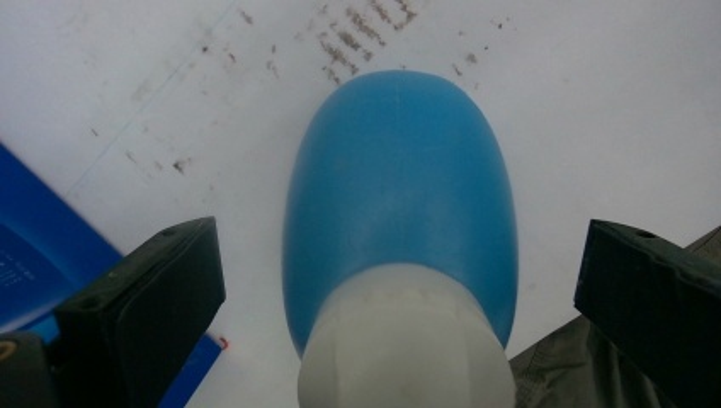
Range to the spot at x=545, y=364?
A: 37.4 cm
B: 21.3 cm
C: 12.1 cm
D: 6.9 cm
A
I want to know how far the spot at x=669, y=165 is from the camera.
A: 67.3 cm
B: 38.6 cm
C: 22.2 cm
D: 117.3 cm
C
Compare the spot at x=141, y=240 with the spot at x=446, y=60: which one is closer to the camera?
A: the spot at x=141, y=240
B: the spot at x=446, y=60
B
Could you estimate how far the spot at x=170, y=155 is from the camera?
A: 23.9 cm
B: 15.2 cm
A
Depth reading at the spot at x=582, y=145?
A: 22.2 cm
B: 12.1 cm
A
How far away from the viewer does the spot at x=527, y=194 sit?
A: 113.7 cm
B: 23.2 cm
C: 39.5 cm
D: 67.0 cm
B
